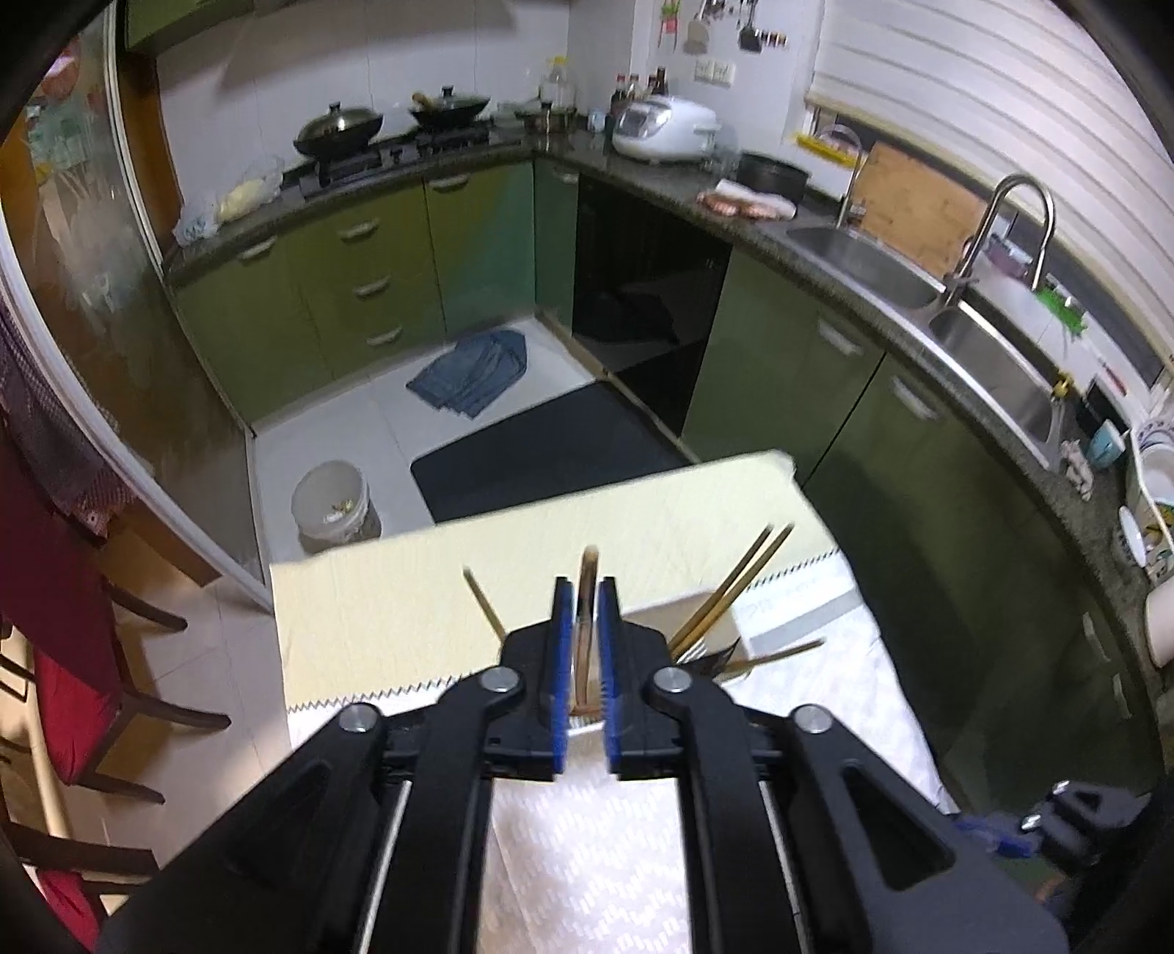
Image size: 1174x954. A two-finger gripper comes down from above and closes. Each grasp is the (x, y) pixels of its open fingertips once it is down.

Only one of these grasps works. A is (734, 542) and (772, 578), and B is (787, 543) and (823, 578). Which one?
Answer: A

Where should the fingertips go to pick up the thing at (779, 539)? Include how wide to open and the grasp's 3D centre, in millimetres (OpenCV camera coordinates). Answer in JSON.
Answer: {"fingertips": [[732, 543], [776, 579]], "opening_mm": 36, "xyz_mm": [107, 49, 264]}

